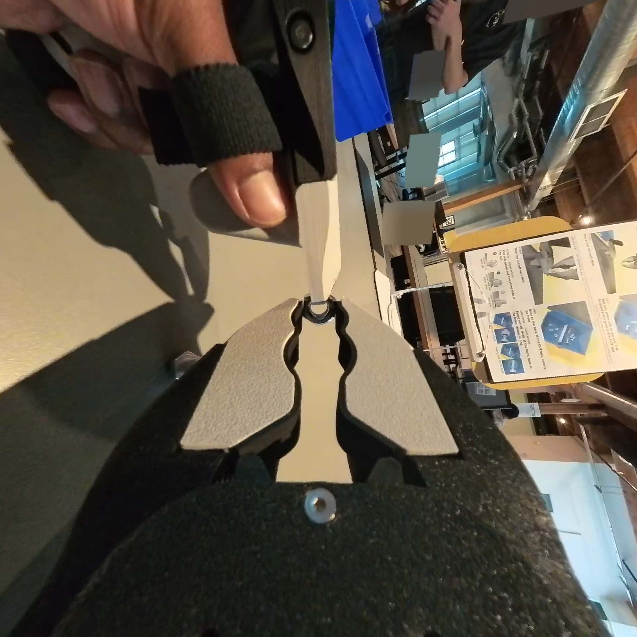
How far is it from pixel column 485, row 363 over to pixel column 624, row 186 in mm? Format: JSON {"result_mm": 5210}
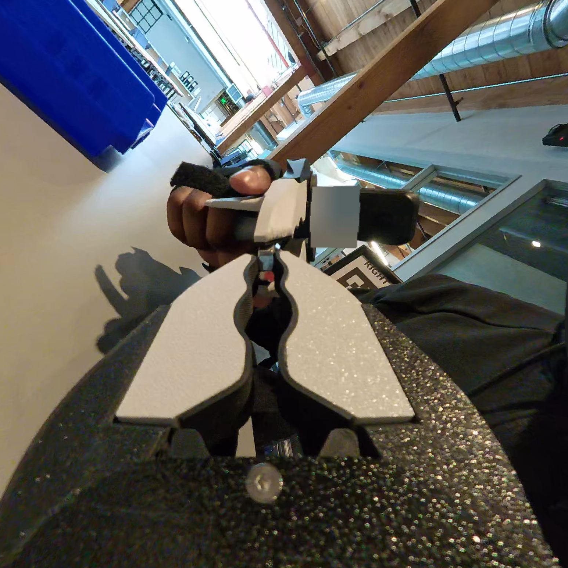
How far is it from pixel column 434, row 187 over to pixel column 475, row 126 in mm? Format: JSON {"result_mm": 760}
